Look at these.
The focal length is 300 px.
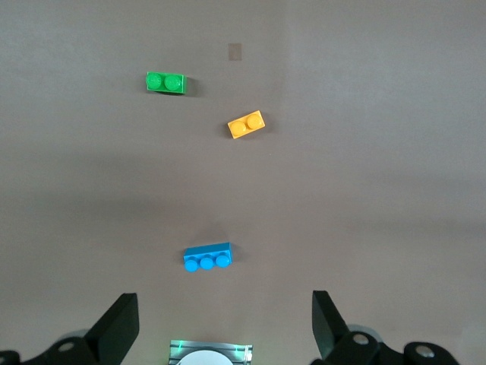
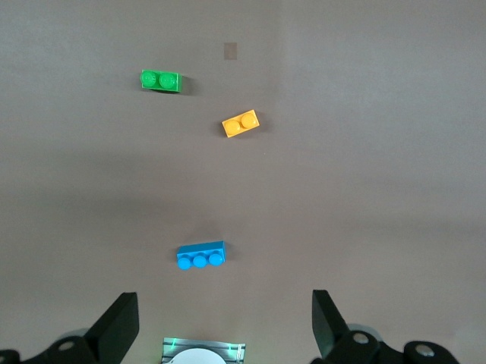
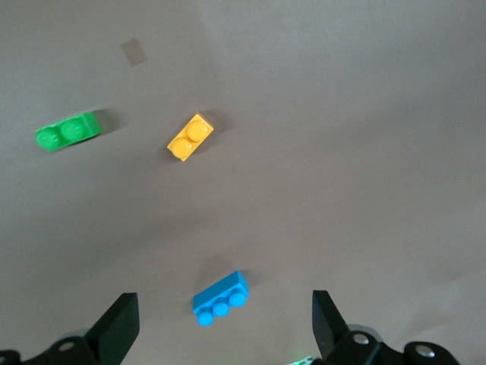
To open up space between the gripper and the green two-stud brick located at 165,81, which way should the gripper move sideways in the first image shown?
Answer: right
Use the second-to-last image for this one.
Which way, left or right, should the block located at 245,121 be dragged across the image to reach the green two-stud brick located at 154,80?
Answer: left
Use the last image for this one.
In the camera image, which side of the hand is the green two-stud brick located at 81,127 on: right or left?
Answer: left
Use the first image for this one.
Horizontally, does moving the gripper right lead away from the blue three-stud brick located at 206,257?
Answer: yes
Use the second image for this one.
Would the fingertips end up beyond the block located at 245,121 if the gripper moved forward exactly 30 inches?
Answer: yes
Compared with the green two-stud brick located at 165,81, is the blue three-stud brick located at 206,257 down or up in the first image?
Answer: down
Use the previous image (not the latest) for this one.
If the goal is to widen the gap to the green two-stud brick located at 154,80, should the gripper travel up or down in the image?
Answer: down
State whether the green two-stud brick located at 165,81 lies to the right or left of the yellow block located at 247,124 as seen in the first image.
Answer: left
